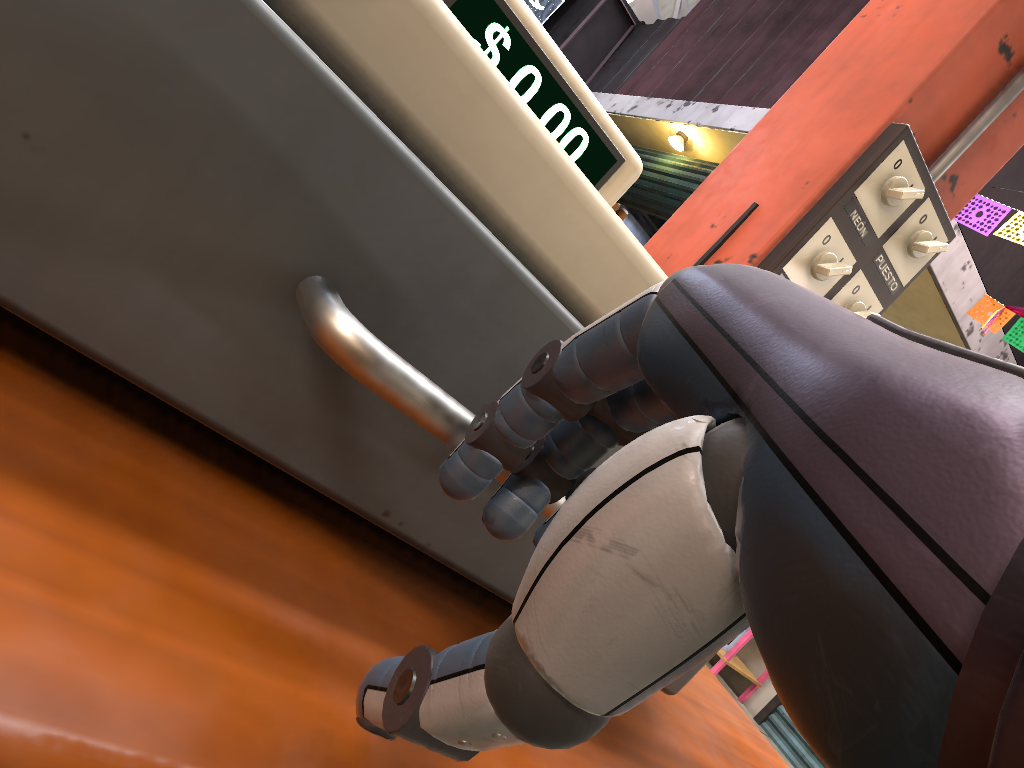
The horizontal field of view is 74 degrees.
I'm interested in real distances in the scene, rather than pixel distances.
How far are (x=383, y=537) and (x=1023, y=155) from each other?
4923 millimetres

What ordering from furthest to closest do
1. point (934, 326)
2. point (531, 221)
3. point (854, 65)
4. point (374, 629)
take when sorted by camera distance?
point (934, 326)
point (854, 65)
point (531, 221)
point (374, 629)

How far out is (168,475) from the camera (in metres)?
0.164

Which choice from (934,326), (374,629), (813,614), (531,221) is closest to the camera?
(813,614)

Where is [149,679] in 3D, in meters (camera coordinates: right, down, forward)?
(-0.059, 0.048, 0.111)

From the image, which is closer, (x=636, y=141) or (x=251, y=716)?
(x=251, y=716)

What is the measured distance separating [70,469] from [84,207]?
0.055 meters

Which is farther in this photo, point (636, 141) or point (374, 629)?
point (636, 141)

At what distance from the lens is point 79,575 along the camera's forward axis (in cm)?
11.8

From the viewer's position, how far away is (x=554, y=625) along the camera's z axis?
8.3cm

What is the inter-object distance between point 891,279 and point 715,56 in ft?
17.235

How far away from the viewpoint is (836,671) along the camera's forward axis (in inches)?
2.24

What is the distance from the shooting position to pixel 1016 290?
4389mm

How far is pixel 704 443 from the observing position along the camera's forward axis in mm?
80

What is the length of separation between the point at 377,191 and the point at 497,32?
1.113ft

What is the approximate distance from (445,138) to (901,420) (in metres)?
0.180

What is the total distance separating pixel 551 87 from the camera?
47.6 centimetres

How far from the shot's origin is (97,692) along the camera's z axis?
0.102 metres

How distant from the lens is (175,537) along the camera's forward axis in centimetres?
14.7

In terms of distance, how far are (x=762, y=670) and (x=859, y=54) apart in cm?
561.8

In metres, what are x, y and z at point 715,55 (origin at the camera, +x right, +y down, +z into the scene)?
(1.598, -2.579, 5.364)

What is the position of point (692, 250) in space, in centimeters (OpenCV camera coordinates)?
(23.2, -17.1, 87.6)

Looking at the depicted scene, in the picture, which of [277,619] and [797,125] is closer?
[277,619]
